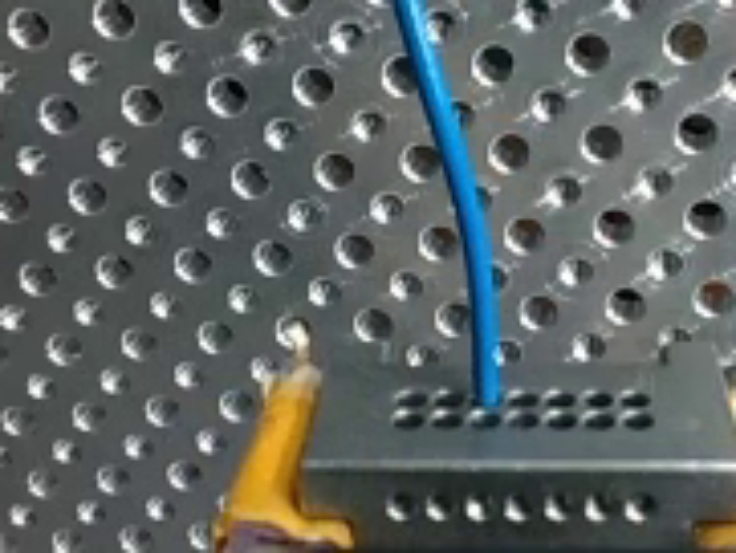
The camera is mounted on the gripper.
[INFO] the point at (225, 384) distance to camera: 31.0 centimeters.
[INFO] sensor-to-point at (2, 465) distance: 34.0 centimeters.
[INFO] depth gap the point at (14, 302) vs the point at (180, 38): 4.5 centimeters.
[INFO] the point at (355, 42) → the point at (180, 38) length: 3.8 centimeters.
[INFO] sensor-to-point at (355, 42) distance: 26.1 centimeters.
